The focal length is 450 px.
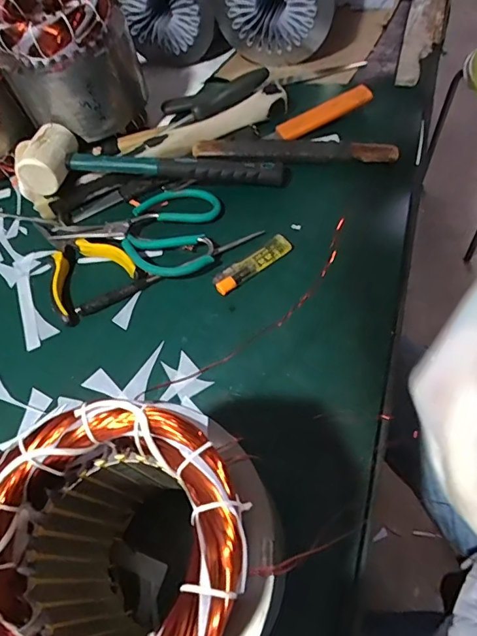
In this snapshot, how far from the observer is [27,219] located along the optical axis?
553mm

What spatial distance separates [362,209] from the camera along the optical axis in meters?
0.480

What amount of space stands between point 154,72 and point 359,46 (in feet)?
1.031

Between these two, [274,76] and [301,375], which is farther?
[274,76]

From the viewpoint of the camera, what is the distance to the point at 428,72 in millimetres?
601

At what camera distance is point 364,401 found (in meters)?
0.364

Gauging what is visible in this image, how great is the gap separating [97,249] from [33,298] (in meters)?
0.087

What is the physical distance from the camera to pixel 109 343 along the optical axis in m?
0.448

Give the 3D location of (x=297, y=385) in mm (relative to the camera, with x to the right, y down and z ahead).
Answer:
(51, 58, 390)

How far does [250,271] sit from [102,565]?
0.924ft

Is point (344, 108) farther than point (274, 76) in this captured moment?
No

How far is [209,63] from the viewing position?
0.678 metres

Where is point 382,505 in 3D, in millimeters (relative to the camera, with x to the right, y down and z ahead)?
(327, 425, 1025)

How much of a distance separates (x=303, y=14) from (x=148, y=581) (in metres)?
0.664

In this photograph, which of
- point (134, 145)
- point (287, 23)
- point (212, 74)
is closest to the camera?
point (134, 145)

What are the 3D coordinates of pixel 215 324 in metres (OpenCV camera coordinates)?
(-0.022, 0.006, 0.437)

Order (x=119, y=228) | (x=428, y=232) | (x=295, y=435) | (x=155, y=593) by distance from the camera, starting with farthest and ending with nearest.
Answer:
(x=428, y=232) > (x=119, y=228) > (x=295, y=435) > (x=155, y=593)

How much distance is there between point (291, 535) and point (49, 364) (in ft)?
0.907

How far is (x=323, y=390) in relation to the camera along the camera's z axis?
0.382 meters

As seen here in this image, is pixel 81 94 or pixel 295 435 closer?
pixel 295 435

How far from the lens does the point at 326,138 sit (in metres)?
0.538

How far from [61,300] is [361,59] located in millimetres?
539

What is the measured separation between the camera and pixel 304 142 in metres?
0.519
